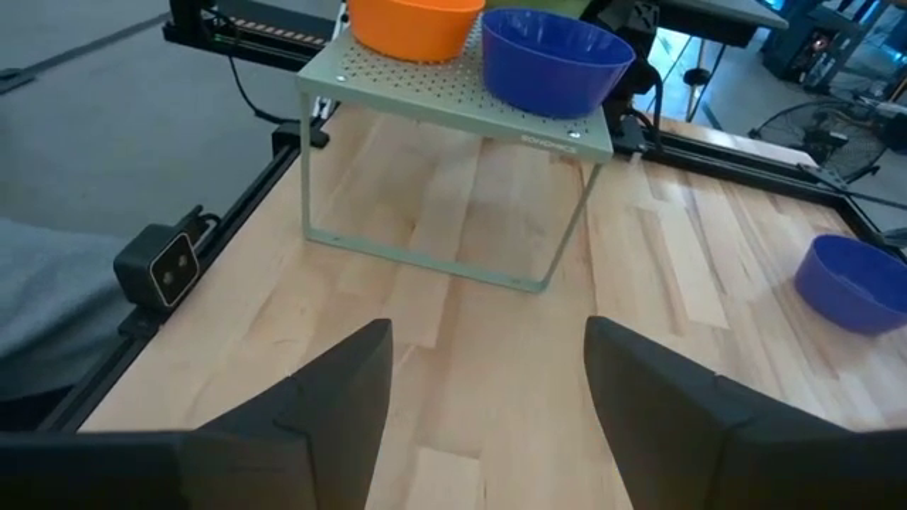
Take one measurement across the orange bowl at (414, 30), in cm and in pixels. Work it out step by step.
Physical span ~ 9.2 cm
Edges: (353, 31), (468, 31)
Apparent span = 468 - 353 = 115 px
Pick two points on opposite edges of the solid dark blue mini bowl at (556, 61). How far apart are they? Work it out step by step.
Physical span ~ 10.2 cm
Edges: (482, 47), (617, 83)
Apparent span = sqrt((617 - 482)**2 + (83 - 47)**2) = 140 px
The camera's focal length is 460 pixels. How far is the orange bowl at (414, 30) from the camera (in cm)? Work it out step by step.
Depth = focal length * physical span / apparent span = 460 * 9.2 / 115 = 36.8 cm
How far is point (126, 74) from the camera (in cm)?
228.3
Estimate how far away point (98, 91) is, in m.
2.131
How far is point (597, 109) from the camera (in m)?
0.367
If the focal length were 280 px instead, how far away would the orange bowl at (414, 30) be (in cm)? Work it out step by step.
Depth = focal length * physical span / apparent span = 280 * 9.2 / 115 = 22.4 cm
